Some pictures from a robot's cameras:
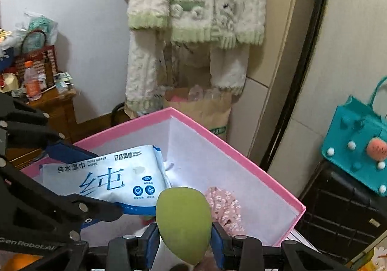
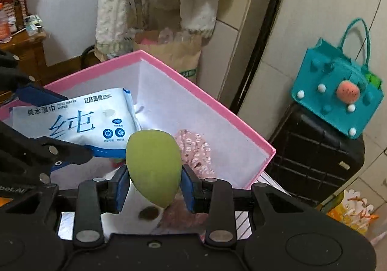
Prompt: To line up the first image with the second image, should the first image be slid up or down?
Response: up

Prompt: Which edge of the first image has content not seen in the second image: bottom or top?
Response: top

